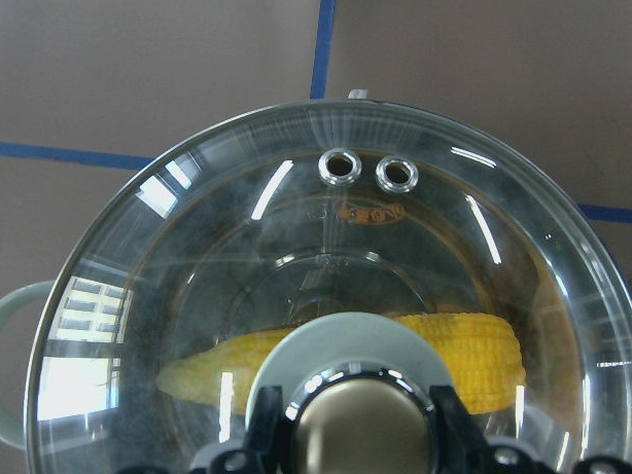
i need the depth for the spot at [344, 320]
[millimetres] 158 millimetres
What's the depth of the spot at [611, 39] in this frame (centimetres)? 34.0 centimetres
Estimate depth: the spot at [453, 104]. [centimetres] 33.4 centimetres
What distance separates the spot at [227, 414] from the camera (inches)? 8.5 inches
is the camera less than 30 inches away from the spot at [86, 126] yes
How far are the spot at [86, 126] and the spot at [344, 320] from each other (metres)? 0.262 metres
